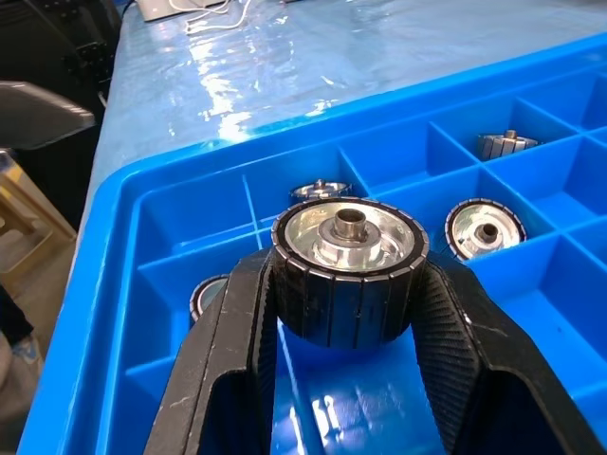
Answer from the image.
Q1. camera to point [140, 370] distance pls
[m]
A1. Approx. 0.122 meters.

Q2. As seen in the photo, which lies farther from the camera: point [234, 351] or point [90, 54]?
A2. Point [90, 54].

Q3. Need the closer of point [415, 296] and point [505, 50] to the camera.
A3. Point [415, 296].

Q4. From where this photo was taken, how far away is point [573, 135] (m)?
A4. Approx. 0.186 meters.

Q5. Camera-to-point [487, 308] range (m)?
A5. Approx. 0.068 meters.

